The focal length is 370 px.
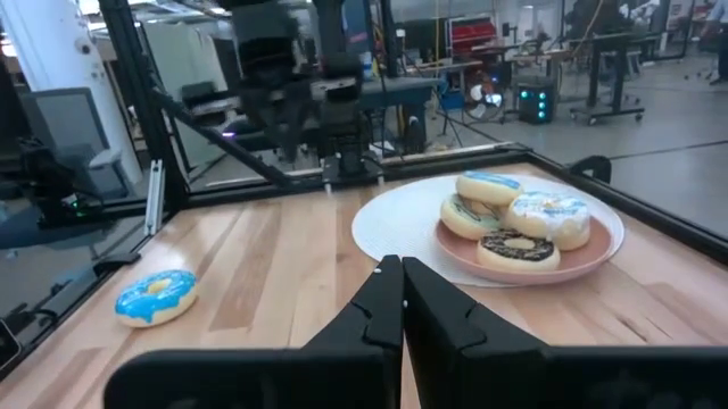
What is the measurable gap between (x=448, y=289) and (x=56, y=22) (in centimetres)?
323.5

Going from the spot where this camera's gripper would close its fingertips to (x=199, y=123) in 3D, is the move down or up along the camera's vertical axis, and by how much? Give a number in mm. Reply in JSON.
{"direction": "up", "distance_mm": 106}

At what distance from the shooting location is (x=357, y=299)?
0.08m

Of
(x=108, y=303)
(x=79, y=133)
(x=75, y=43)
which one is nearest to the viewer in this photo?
(x=108, y=303)

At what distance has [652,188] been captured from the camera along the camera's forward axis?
7.696 ft

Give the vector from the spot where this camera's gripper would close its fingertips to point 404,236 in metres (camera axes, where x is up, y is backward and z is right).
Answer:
(-0.023, -0.405, 0.044)

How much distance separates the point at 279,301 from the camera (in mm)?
413

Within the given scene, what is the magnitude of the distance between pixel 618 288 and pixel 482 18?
372.1 centimetres

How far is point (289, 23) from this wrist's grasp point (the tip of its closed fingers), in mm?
312

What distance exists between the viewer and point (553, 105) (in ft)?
12.11

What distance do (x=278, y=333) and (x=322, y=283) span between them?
0.292ft

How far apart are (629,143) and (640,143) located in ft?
0.26

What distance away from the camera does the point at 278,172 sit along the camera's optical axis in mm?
750

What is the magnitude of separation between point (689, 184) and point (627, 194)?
2485mm

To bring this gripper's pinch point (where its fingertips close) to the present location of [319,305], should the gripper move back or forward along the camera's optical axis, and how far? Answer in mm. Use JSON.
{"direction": "forward", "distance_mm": 288}

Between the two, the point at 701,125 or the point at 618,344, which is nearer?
the point at 618,344

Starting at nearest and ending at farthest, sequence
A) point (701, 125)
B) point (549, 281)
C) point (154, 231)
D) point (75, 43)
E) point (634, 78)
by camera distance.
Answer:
1. point (549, 281)
2. point (154, 231)
3. point (75, 43)
4. point (701, 125)
5. point (634, 78)

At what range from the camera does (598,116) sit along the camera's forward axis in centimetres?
360.7

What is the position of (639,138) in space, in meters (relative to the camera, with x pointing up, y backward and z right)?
(0.602, -3.187, 2.391)

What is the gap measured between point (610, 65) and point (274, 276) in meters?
4.17

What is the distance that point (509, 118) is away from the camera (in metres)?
3.84

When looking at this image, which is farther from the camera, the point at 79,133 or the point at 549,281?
the point at 79,133

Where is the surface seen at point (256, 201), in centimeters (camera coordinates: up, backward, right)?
(1.1, -73.7, -21.5)

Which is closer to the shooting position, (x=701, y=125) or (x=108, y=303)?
(x=108, y=303)

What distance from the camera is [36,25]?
7.491 feet

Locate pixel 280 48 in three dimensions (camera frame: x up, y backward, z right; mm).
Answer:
(153, -354, -81)

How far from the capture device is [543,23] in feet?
11.34
